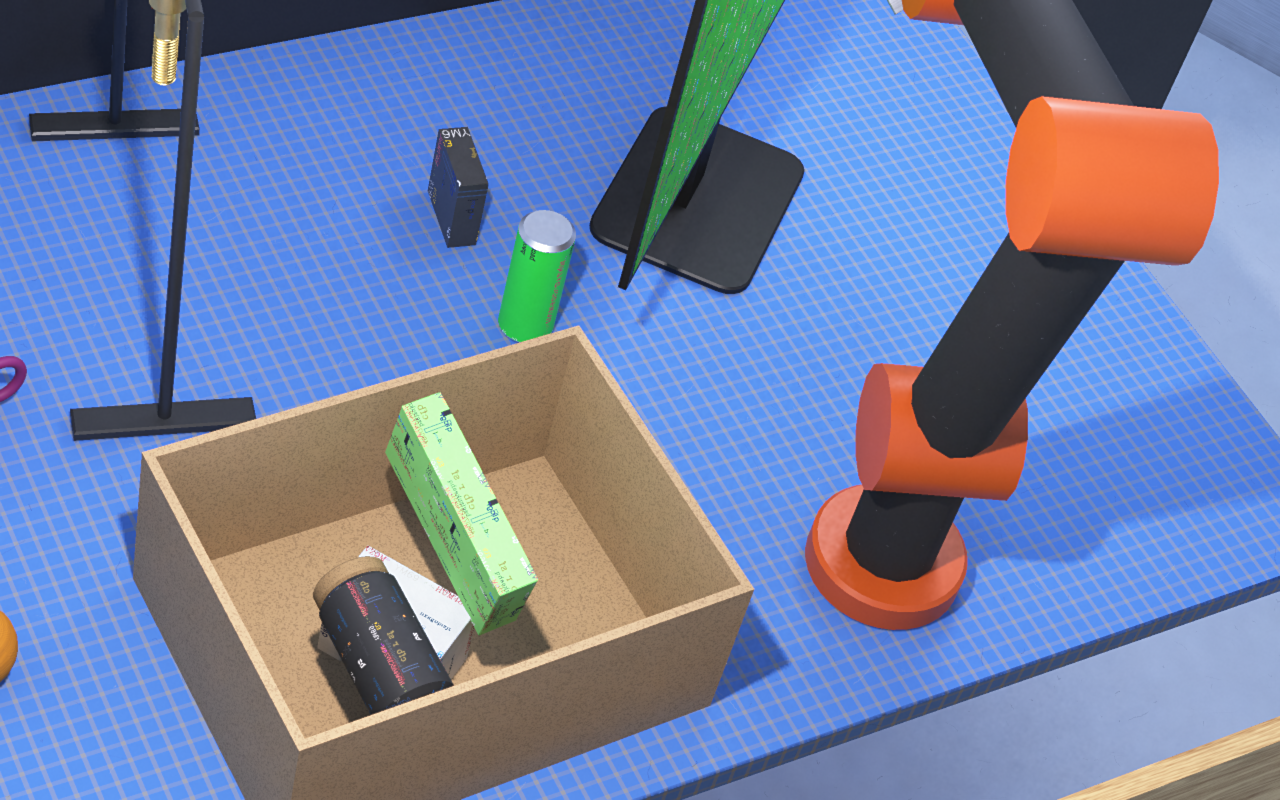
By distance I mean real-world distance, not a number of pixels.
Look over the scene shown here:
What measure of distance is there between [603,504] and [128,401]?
43.4cm

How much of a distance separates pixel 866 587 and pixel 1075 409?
1.189 ft

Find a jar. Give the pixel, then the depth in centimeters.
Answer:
[378,635], 199.8 centimeters

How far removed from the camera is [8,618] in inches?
80.66

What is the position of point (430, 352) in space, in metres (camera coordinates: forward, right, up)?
(2.382, -0.195, 0.044)

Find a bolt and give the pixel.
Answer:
(166, 39)

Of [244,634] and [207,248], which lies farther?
[207,248]

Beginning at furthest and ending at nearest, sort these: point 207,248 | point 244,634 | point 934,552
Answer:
point 207,248 > point 934,552 > point 244,634

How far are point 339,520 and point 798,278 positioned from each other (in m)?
0.565

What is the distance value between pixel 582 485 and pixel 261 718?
43.7 cm

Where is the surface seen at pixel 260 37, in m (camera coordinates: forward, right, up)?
(2.596, -0.385, 0.367)

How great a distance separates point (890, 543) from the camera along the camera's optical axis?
7.314 ft

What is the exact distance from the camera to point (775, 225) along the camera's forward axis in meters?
2.565

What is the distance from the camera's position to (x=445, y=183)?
96.56 inches

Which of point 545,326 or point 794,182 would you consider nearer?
point 545,326

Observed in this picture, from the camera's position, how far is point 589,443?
2.234 metres

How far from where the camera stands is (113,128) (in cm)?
247.4

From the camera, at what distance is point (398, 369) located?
2.362m

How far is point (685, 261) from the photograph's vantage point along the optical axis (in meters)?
2.508
